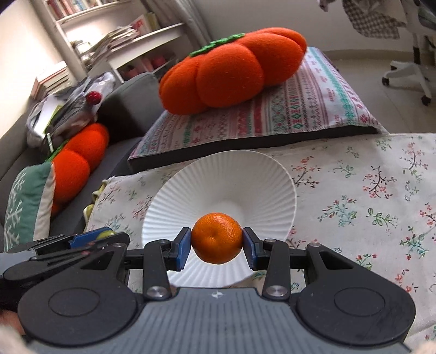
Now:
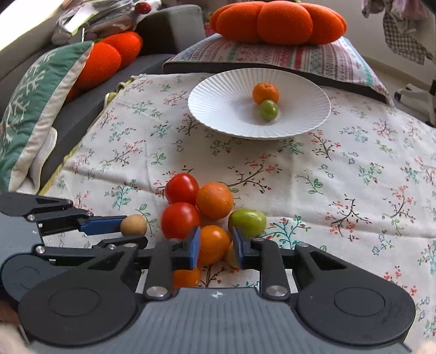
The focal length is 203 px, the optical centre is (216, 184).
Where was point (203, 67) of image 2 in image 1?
[163, 158]
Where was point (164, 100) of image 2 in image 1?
[133, 212]
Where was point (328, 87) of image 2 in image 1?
[302, 143]
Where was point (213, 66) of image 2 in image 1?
[171, 155]
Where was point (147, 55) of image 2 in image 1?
[116, 143]
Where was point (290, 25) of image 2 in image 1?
[234, 81]
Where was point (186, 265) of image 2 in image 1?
on the gripper
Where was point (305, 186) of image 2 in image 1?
hidden
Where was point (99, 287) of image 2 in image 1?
on the gripper
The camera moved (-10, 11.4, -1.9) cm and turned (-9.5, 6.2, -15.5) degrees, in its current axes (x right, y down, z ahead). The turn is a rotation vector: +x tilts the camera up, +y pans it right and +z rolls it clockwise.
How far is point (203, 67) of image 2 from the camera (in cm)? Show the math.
Same point in image 1: (163, 158)
Lens distortion: too large to triangulate
Depth ≈ 41.7 cm
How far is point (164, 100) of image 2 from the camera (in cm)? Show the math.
Same point in image 1: (133, 212)
Lens distortion: too large to triangulate
Depth ≈ 37.8 cm
